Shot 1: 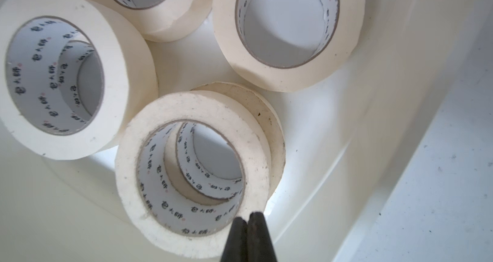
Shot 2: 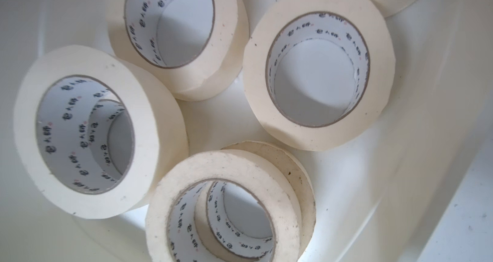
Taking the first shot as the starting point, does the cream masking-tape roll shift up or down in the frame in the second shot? Down.
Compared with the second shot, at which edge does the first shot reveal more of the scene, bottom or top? Bottom.
